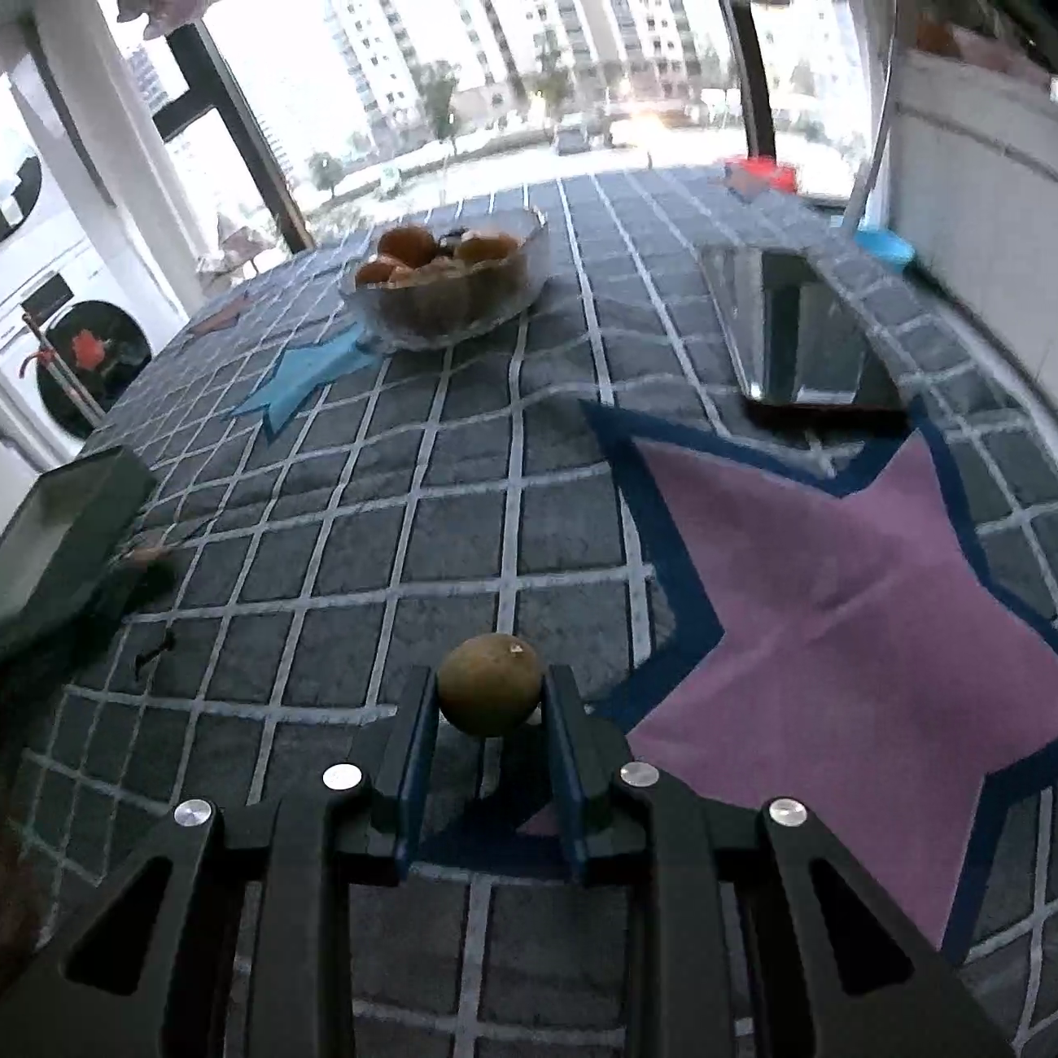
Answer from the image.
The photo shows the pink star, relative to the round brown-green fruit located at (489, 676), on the right.
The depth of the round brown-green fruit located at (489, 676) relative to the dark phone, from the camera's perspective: closer.
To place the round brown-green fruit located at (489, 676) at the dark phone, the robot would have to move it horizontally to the right in the image.
